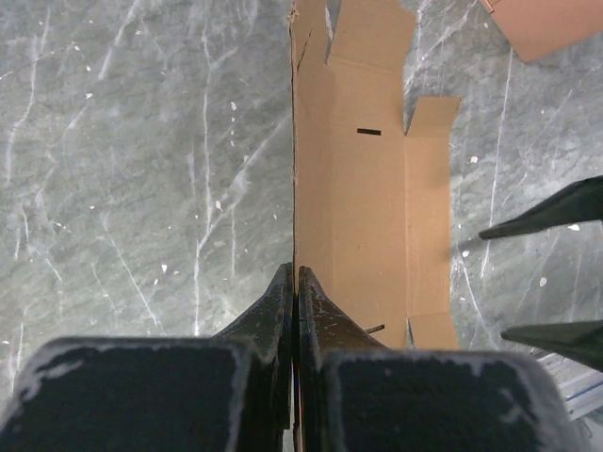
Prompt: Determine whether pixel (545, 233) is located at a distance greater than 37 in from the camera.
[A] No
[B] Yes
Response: A

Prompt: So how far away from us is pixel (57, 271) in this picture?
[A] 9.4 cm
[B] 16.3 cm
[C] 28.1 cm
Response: C

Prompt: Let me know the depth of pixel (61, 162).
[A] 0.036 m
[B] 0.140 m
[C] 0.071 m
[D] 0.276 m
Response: D

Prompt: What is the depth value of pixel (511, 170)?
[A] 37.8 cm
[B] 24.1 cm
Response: A

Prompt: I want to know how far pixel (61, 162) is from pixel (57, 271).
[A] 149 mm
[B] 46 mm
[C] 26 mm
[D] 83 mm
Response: D

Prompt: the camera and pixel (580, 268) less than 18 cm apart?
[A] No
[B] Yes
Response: A

